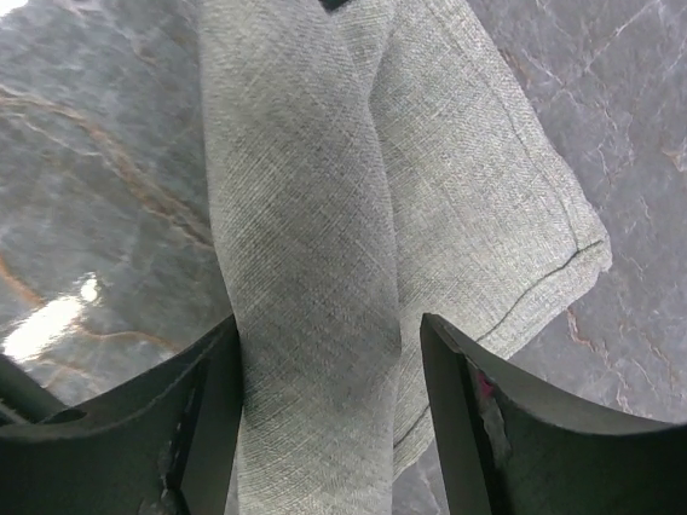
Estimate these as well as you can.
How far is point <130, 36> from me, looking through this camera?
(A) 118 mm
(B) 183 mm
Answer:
(A) 118 mm
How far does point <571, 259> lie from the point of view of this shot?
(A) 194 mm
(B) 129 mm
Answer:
(A) 194 mm
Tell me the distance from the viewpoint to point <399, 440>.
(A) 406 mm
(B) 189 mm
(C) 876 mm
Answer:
(B) 189 mm
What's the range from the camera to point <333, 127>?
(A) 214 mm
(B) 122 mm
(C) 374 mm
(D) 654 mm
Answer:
(B) 122 mm
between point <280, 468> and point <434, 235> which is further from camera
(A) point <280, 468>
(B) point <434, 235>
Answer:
(B) point <434, 235>
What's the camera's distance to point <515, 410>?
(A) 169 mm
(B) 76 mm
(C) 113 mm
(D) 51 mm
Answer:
(B) 76 mm
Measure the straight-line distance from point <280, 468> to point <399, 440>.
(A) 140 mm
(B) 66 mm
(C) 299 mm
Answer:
(B) 66 mm
